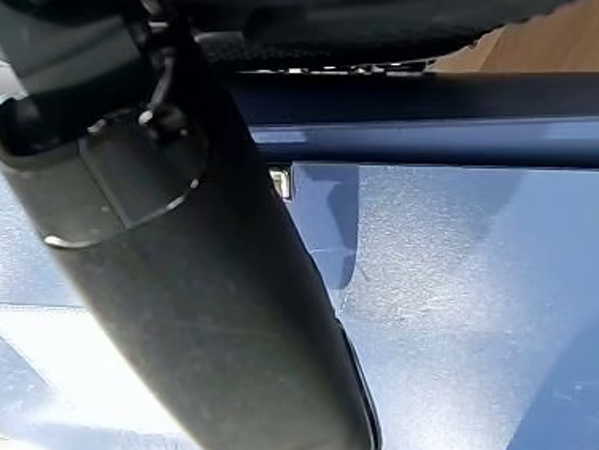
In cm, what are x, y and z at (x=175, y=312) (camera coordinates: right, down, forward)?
(-1.7, 1.2, 6.4)

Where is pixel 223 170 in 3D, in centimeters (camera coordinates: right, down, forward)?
(-1.0, -0.7, 6.0)

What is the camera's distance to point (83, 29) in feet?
0.17

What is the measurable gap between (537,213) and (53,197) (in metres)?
0.10

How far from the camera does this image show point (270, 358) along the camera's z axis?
7.1cm

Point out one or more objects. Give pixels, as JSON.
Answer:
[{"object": "folder", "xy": [534, 339]}]

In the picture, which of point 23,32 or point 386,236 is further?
point 386,236

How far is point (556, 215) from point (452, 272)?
29mm

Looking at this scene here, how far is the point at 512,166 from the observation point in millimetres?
110

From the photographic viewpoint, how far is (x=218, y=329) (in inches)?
2.63

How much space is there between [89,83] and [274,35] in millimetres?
24

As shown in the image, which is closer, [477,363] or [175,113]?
[175,113]

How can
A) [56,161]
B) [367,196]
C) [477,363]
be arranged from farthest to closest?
[477,363]
[367,196]
[56,161]

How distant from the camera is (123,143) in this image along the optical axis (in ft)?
0.17

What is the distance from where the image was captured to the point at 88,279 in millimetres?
60

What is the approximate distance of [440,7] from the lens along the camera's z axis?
57mm

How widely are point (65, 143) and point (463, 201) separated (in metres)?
0.09

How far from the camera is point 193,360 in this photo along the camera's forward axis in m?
0.07
